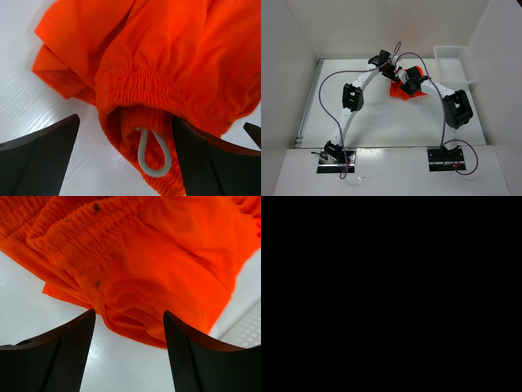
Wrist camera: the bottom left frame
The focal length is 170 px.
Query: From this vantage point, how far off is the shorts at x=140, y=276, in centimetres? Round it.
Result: 17 cm.
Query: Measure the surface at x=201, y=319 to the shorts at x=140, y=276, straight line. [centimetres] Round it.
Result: 10 cm.
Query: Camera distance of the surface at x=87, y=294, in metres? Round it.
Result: 0.15 m.
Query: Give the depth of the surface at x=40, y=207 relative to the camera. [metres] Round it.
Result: 0.14 m.
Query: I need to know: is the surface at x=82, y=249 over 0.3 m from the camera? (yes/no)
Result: No.
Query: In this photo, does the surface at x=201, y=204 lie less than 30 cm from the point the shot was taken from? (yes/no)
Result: Yes.
